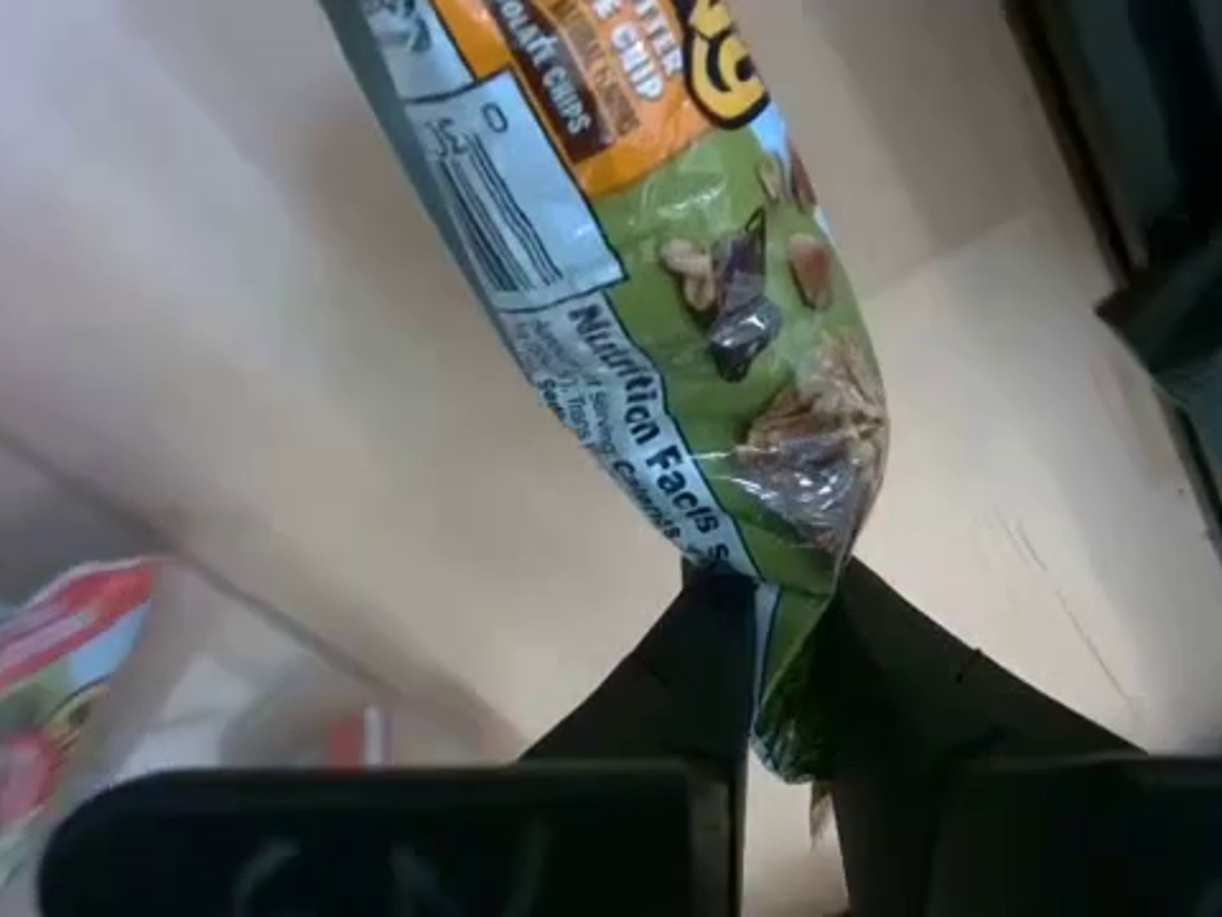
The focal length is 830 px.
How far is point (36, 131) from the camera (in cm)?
10.9
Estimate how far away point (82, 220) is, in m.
0.12
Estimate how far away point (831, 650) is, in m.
0.09
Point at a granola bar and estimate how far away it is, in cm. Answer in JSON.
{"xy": [645, 281], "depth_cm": 7.2}
